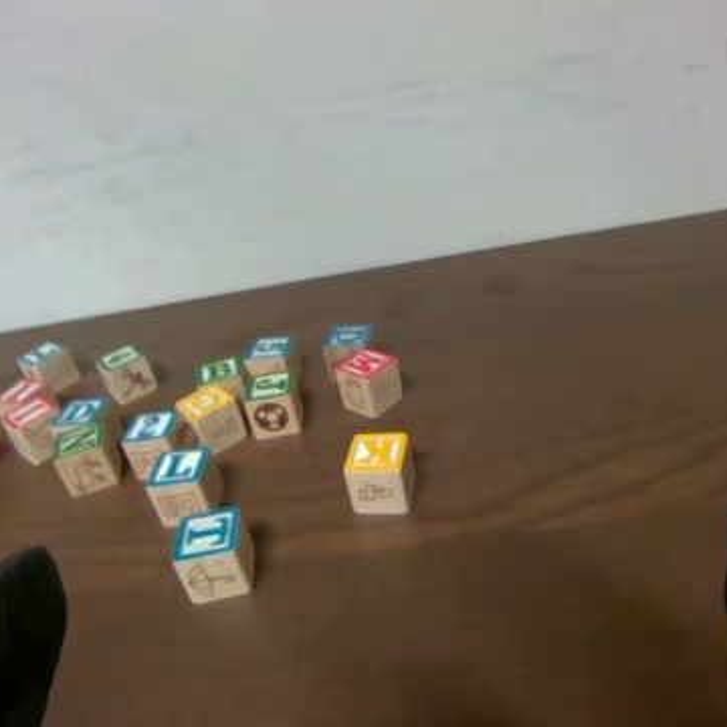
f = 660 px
- Quick sanity check: is the cube @ (x=186, y=485) closer than 70 cm to the end effector tips? Return a boolean.
- true
- Would moving the gripper 40 cm in its pointing direction leave it still before the yellow block @ (x=378, y=451)? Return a boolean.
- false
